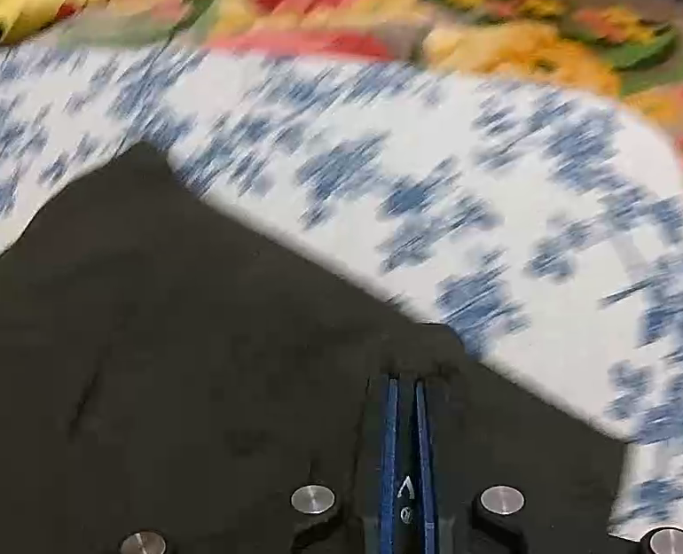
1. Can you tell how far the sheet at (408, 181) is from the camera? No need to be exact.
Its depth is about 27cm.
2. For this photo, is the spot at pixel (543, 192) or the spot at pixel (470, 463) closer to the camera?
Closer: the spot at pixel (470, 463)
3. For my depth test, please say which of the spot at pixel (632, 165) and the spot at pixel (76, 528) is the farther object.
The spot at pixel (632, 165) is further.
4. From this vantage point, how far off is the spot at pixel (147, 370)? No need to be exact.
Close to 19cm.
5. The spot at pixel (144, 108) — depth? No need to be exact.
It's about 33cm away.
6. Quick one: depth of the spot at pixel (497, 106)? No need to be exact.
31cm.
